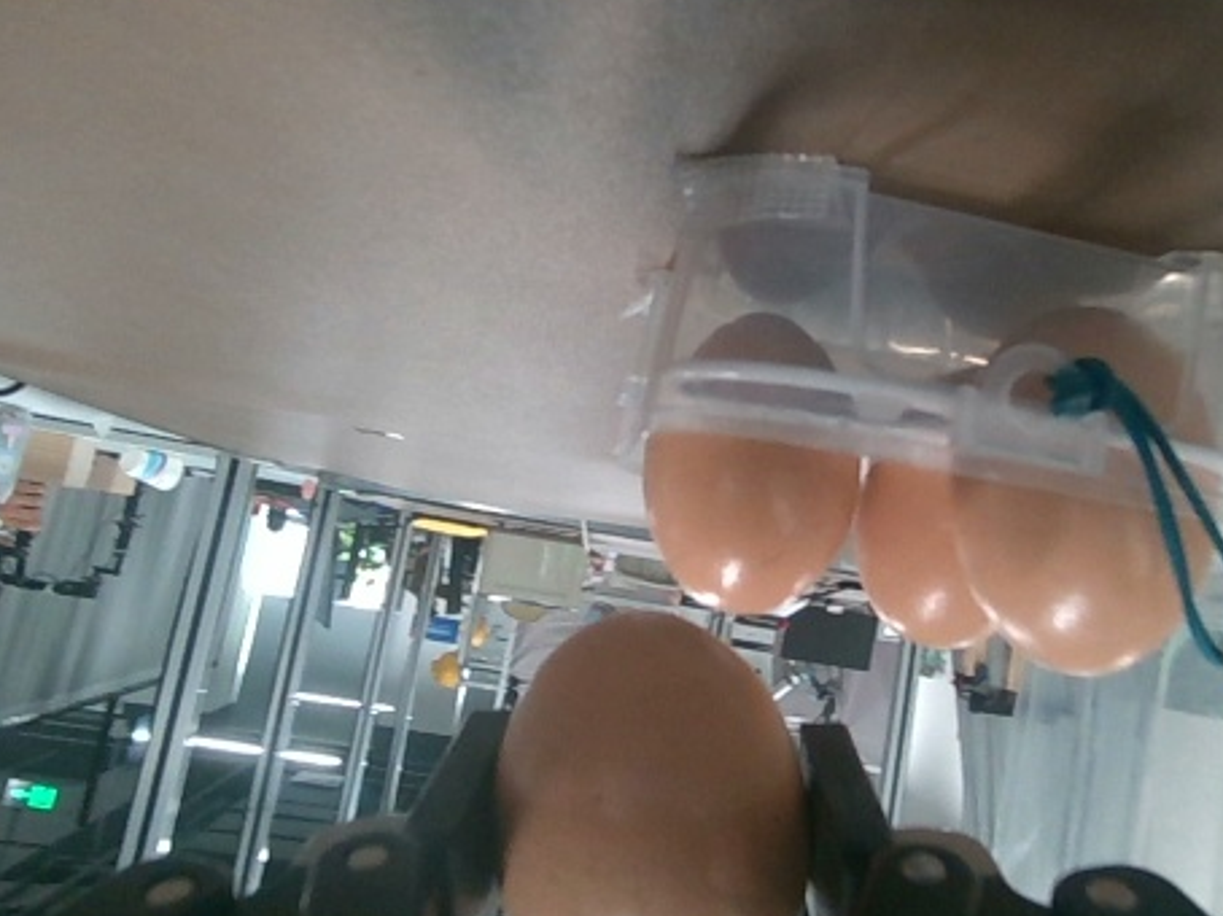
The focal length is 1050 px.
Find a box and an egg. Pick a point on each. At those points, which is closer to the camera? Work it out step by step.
Box: at (774, 203), depth ≈ 14.6 cm
Egg: at (653, 874), depth ≈ 12.5 cm
Compare the depths: 12.5 < 14.6
Closer: egg
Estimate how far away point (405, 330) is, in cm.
30.9
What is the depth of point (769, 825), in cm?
13.2
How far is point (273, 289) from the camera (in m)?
0.28
